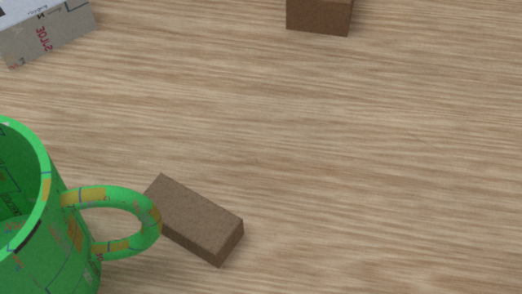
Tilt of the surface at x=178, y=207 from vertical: 90°
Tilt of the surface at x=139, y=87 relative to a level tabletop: 0°
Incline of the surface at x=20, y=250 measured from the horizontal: 89°
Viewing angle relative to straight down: 34°
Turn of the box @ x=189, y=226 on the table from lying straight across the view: 33°
